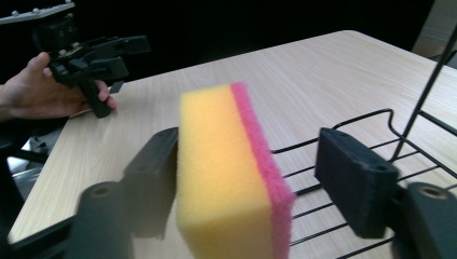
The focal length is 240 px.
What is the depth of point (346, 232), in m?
0.187
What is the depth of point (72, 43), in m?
0.325
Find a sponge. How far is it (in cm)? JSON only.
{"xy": [235, 196], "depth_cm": 5.2}
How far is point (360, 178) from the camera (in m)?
0.072
